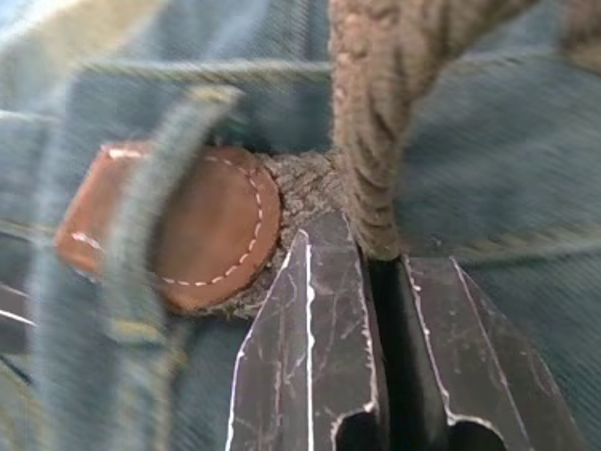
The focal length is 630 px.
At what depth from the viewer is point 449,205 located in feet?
0.338

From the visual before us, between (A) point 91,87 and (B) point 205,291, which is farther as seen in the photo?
(A) point 91,87

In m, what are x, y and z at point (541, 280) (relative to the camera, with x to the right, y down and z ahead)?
(0.037, 0.008, 0.095)

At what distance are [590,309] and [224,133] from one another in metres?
0.074

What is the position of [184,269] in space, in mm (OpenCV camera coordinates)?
(-21, 8, 116)

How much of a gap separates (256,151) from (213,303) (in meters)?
0.033

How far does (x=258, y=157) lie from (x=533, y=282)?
57mm

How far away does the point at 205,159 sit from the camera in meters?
0.121

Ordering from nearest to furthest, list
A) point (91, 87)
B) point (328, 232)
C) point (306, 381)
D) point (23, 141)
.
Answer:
point (306, 381)
point (328, 232)
point (91, 87)
point (23, 141)

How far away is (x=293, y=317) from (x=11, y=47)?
0.220 m

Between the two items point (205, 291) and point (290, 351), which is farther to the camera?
point (205, 291)

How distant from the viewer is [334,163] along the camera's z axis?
0.380ft

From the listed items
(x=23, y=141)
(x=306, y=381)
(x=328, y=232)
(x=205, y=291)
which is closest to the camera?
(x=306, y=381)

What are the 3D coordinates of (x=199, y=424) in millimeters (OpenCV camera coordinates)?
(-17, 34, 110)

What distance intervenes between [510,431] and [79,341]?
0.088m

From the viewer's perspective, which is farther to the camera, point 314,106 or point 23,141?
point 23,141

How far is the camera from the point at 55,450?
12.1 centimetres

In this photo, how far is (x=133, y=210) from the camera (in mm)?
118

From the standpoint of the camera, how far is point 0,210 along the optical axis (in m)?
0.202

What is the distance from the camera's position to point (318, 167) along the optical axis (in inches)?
4.64

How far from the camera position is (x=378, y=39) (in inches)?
2.73

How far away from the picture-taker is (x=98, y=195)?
0.403 ft

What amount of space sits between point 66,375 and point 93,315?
0.012 meters
